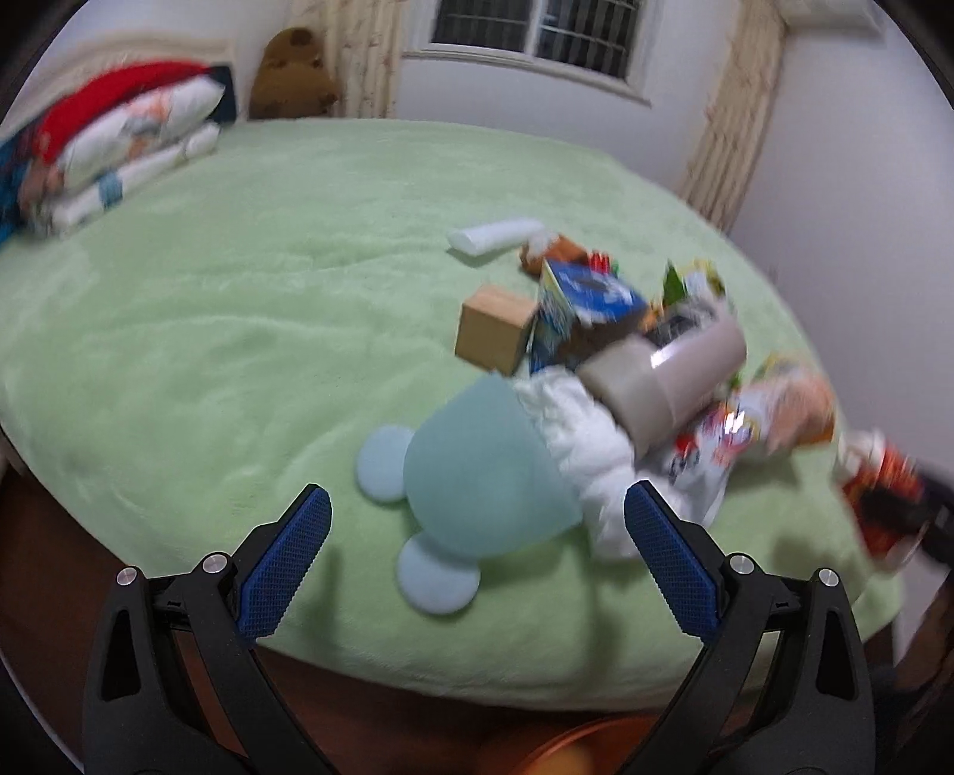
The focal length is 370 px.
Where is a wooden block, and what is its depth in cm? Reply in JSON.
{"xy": [494, 328], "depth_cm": 20.2}
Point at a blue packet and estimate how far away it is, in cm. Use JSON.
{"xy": [588, 294], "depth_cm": 18.7}
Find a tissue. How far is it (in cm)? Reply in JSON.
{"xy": [578, 430], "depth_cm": 13.8}
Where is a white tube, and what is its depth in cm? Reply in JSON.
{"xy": [494, 236], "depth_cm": 31.2}
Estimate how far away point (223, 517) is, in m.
0.131
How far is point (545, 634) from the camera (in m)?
0.125
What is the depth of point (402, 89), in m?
1.664
